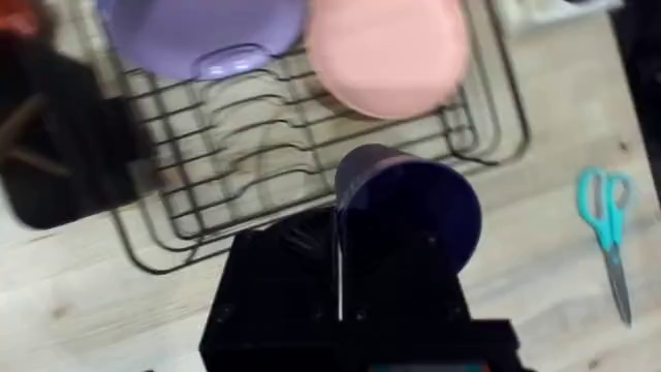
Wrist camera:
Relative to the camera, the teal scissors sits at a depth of 49.1 cm.
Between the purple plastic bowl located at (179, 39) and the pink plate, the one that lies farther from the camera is the pink plate.
